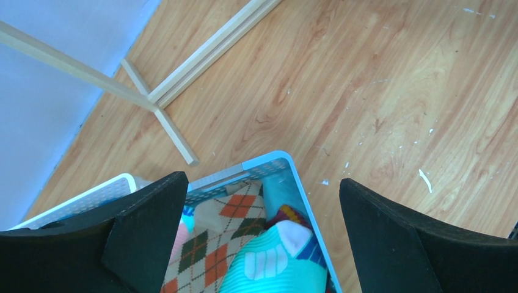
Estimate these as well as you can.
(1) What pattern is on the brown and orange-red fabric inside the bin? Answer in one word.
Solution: Checkered
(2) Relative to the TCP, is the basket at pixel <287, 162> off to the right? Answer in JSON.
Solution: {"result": true}
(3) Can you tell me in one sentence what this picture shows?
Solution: Two dark gripper fingers reach over light-coloured bins, one holding colourful fabric items, on a wood-look floor beside a white frame and a pale blue-white surface.
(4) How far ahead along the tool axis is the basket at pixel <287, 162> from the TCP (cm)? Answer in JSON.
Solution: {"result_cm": 13.3}
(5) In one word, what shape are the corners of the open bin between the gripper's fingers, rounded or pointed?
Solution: Rounded
